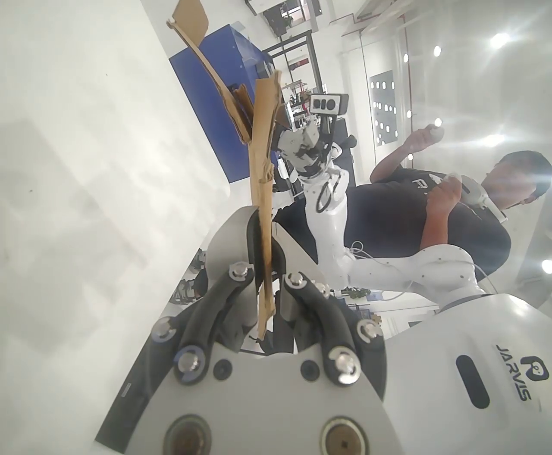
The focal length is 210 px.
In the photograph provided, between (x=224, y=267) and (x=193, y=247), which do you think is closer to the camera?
(x=224, y=267)

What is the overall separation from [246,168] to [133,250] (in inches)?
18.75

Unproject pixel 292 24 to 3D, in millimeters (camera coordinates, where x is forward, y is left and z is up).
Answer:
(5819, -726, 6057)

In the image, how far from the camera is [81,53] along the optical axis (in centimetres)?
27.4

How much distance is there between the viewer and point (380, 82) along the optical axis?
6129 mm

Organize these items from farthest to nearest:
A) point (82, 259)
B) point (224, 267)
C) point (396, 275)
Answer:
point (396, 275)
point (82, 259)
point (224, 267)

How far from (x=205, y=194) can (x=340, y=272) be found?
422 mm

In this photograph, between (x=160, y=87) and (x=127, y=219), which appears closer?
(x=127, y=219)

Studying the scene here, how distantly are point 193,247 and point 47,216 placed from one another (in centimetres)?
24.3

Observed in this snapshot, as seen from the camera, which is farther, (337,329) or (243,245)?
(243,245)

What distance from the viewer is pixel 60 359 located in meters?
0.19

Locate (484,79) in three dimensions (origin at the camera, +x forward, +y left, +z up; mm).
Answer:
(3784, -4510, 3083)

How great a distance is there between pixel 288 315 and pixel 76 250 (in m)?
0.27

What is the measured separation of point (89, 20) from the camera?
0.952 feet

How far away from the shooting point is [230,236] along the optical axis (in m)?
0.12

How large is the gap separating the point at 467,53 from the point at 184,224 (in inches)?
268.94

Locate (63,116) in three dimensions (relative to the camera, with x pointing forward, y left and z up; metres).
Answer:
(0.243, 0.262, 0.143)

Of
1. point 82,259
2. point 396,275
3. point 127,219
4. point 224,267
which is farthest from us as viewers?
point 396,275

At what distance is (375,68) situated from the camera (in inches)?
237.77

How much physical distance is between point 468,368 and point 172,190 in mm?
573

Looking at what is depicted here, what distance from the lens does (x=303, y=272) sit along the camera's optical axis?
10.0 centimetres

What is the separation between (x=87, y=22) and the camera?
0.937ft

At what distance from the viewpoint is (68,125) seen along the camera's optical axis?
0.814 feet
